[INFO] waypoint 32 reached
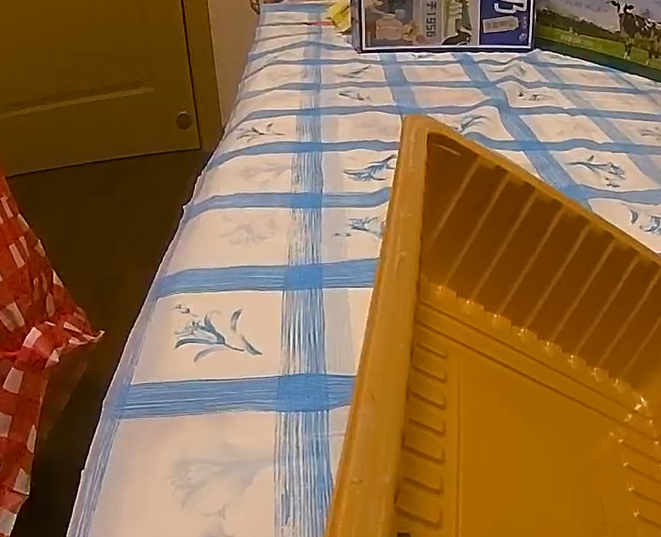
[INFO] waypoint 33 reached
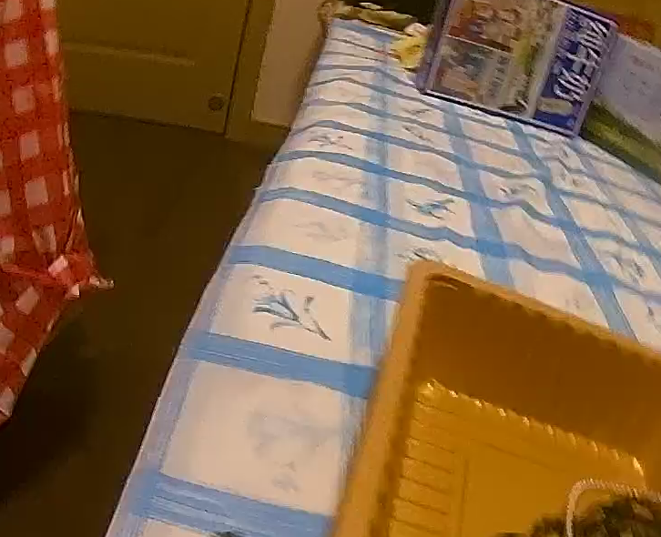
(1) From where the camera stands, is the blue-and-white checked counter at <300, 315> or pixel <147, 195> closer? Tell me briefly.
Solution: Going with the blue-and-white checked counter at <300, 315>.
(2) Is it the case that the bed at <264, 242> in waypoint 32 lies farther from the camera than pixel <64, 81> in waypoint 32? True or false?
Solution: false
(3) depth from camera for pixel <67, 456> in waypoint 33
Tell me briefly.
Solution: Approximately 0.85m.
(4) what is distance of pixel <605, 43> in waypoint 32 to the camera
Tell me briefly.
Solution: About 0.95m from the camera.
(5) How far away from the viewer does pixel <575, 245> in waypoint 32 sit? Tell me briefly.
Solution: About 0.32m.
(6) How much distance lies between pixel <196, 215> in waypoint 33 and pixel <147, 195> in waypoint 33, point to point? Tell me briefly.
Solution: The distance is about 0.15m.
